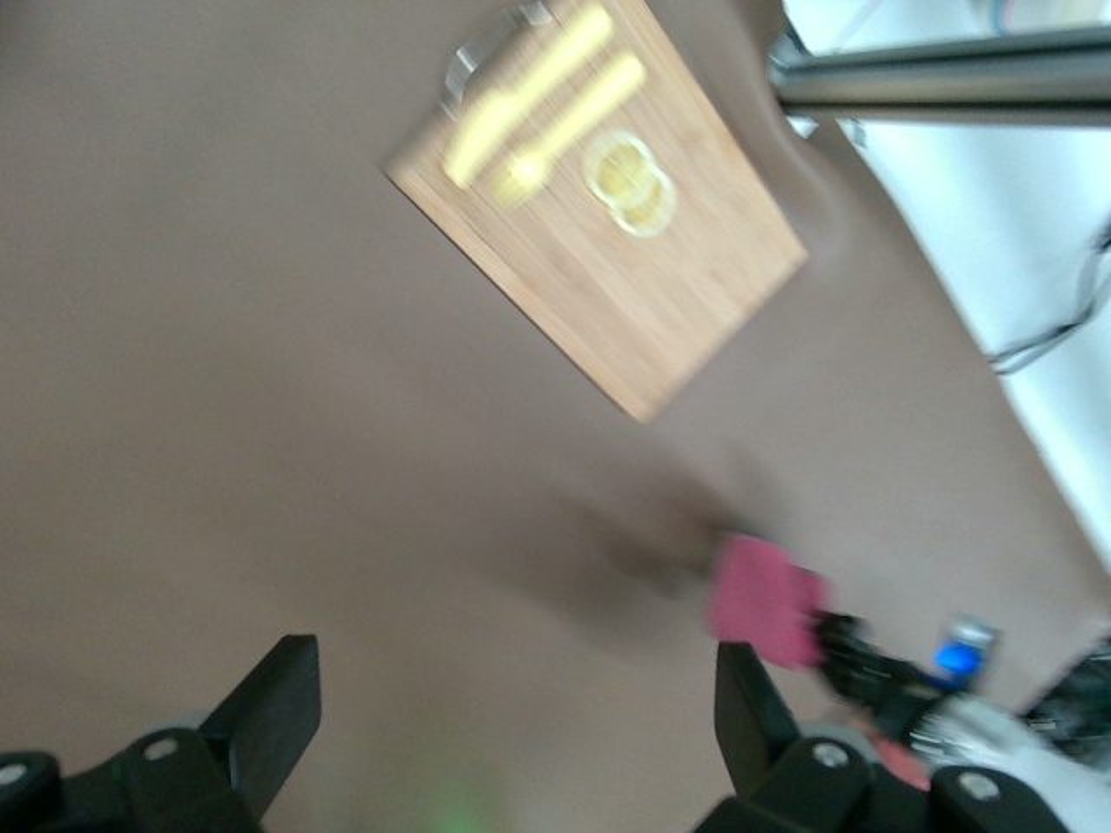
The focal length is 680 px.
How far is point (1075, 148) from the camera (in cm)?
75.1
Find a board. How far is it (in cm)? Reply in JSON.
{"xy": [601, 193], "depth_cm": 57.9}
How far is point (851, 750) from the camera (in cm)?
10.4
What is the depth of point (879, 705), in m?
0.625
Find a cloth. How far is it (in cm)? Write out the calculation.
Pixel: (764, 601)
Endpoints: (713, 577), (814, 623)
Span in pixels = sqrt((814 - 713)^2 + (623 - 577)^2) = 111 px
True span ≈ 11.6 cm
Depth = focal length * true span / span in pixels = 680 * 11.6 / 111 = 71.1 cm
